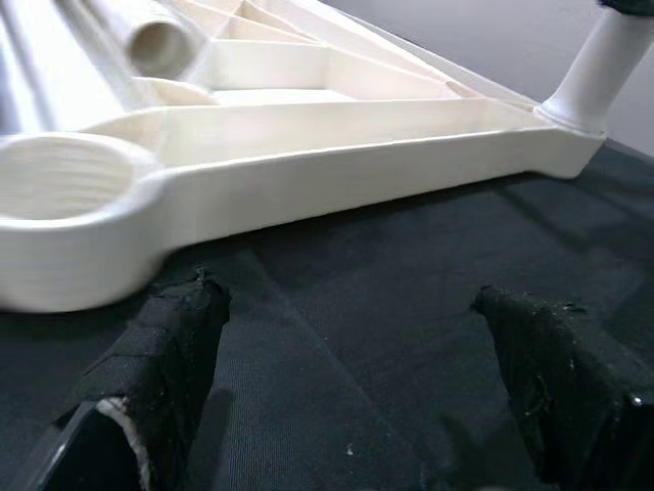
Query: Give me the range from the camera to the spot at pixel (101, 372).
Result: 61 mm
Query: What distance is there between the spot at pixel (101, 372) and the spot at pixel (353, 451)?
Result: 89 mm
Query: Who's farther from the camera here, the spot at pixel (592, 429) or the spot at pixel (134, 192)?
Result: the spot at pixel (134, 192)
Query: How far does the spot at pixel (358, 192) lie from the point of view of this shot?
Result: 210 mm
Query: Estimate how far from the lens the spot at pixel (352, 373) is.
Result: 150 mm
